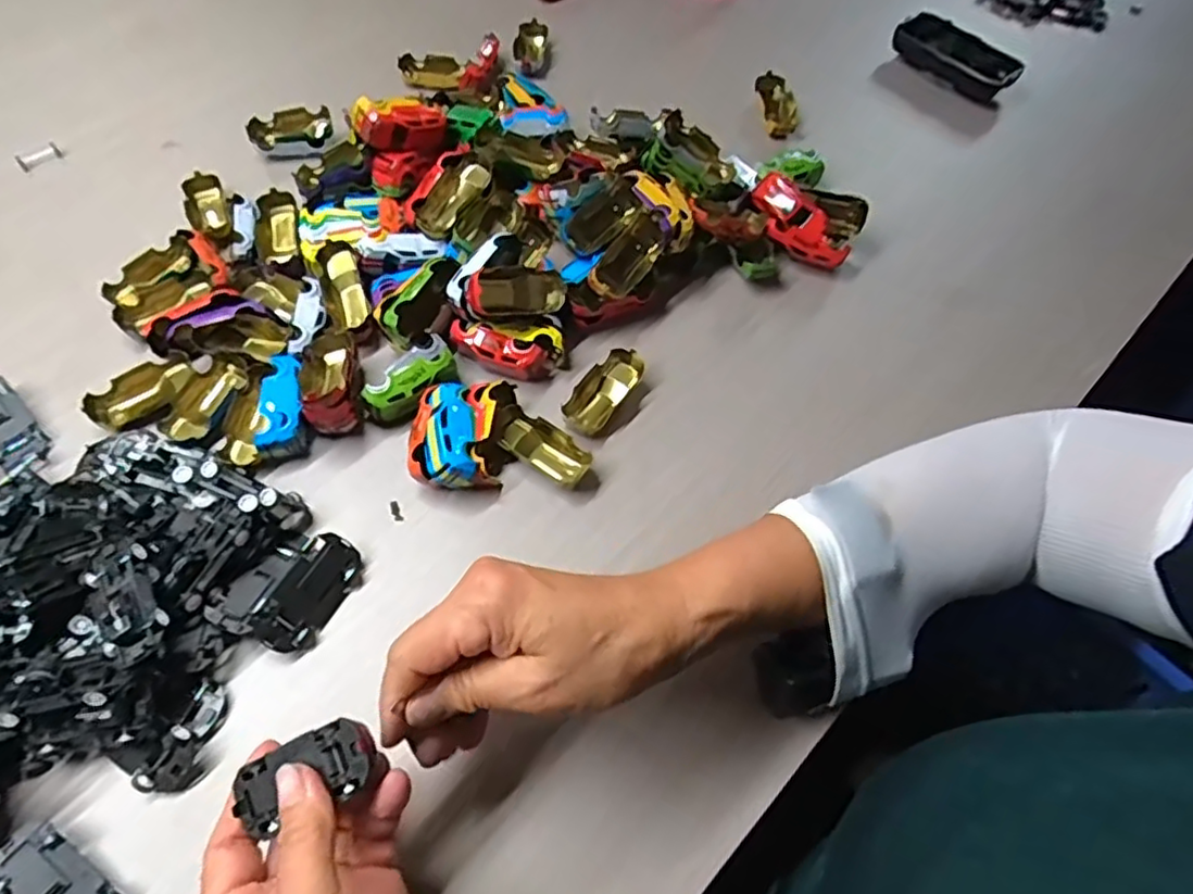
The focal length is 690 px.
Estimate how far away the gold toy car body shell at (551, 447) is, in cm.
42.4
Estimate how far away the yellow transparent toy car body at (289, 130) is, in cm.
55.9
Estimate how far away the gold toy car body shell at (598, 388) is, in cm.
44.5
